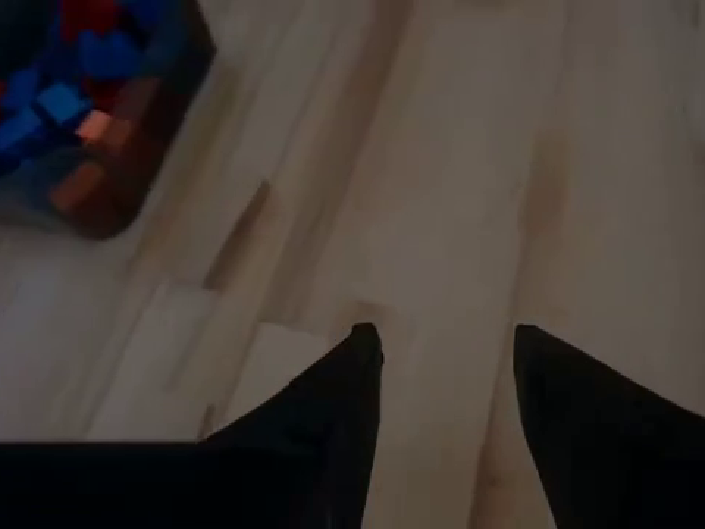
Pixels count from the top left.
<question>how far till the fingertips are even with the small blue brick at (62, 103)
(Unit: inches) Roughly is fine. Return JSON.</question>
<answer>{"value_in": 8}</answer>
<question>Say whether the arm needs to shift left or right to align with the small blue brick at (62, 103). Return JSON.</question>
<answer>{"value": "left"}</answer>
